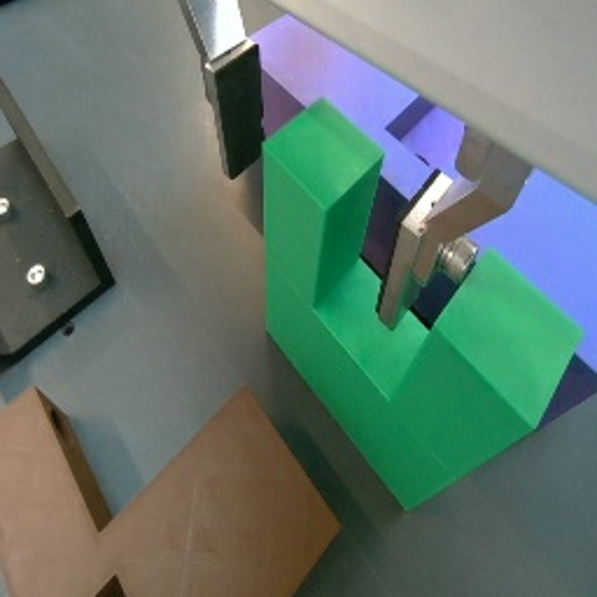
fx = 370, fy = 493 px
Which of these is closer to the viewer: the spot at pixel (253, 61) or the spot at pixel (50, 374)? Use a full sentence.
Between the spot at pixel (253, 61) and the spot at pixel (50, 374), the one closer to the camera is the spot at pixel (253, 61).
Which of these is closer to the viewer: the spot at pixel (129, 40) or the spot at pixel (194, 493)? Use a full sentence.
Between the spot at pixel (129, 40) and the spot at pixel (194, 493), the one closer to the camera is the spot at pixel (194, 493).
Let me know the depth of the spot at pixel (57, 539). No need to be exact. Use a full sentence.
Looking through the camera, the spot at pixel (57, 539) is about 13 cm away.
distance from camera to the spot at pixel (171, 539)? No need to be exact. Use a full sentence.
From where the picture was taken, the spot at pixel (171, 539) is about 13 cm away.
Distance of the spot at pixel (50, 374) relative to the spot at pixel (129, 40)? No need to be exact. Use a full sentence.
The distance from the spot at pixel (129, 40) to the spot at pixel (50, 374) is 23 cm.
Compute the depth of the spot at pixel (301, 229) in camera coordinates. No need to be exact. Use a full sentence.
From the look of it, the spot at pixel (301, 229) is 13 cm from the camera.
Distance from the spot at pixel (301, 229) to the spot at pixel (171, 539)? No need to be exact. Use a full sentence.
The spot at pixel (171, 539) and the spot at pixel (301, 229) sit about 10 cm from each other.
